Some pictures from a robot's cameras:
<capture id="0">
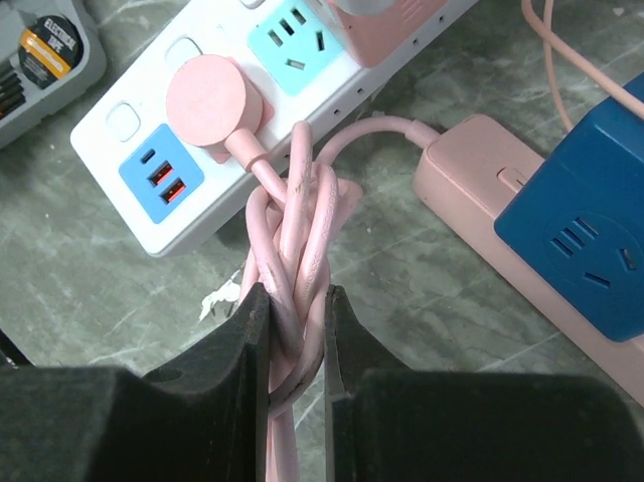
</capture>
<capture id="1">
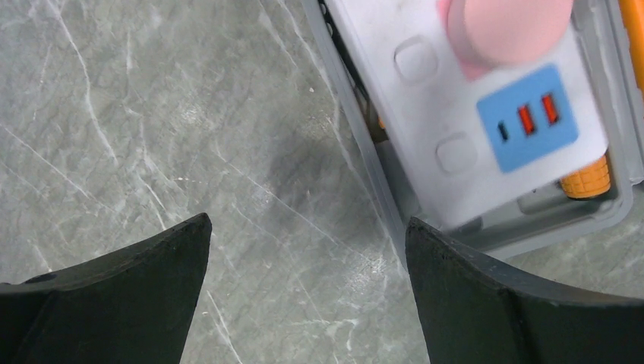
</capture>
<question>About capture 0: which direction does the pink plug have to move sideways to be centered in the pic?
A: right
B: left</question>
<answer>A</answer>
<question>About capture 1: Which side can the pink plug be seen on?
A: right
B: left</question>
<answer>A</answer>
